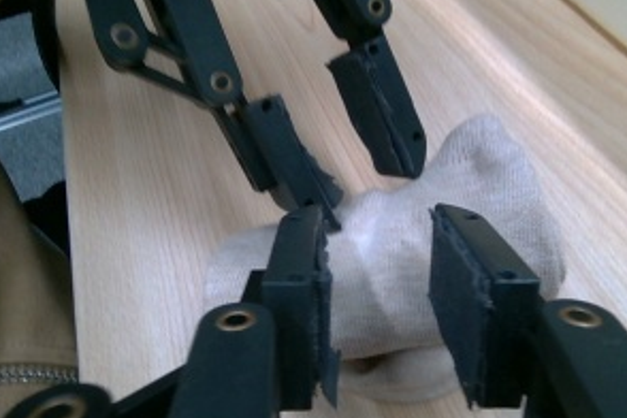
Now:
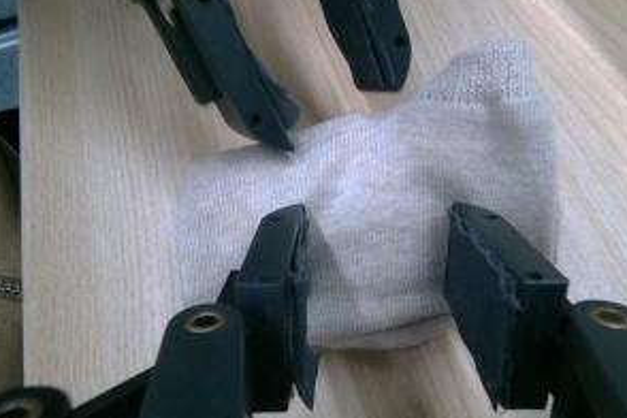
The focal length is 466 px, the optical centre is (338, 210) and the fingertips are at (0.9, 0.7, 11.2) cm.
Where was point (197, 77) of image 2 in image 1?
[257, 169]
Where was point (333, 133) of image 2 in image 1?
[357, 204]
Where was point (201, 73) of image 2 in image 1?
[260, 165]
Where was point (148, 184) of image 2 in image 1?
[190, 266]
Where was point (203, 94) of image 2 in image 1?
[262, 184]
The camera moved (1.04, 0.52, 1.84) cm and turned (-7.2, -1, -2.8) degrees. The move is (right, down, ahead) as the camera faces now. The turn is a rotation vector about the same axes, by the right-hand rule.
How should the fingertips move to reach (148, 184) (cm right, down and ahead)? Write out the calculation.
Match in image 1: (190, 266)
Lens distortion: small
Without the rotation = (190, 266) rotated by (7.2, 1, 2.8) degrees = (199, 200)
Disparity in x = 199 - 148 = 51 px
Pixels from centre = 199 - 338 = -139 px
Depth = (focal length * move right - pixels from centre * move ahead) / disparity = (466 * 1.04 - (-139) * 1.84) / 51 = (484.64 - (-255.76)) / 51 = 740.4 / 51 = 14.5 cm
Right of the camera = (x - centre x) * depth / focal length = (148 - 338) * 14.5 / 466 = -5.9 cm
Down from the camera = (y - centre y) * depth / focal length = (184 - 210) * 14.5 / 466 = -0.8 cm
Offset = (right, down, depth) - fingertips = (-5.9, -0.8, 14.5) - (0.9, 0.7, 11.2) = (-6.8, -1.5, 3.3) cm
Between the fingers? no
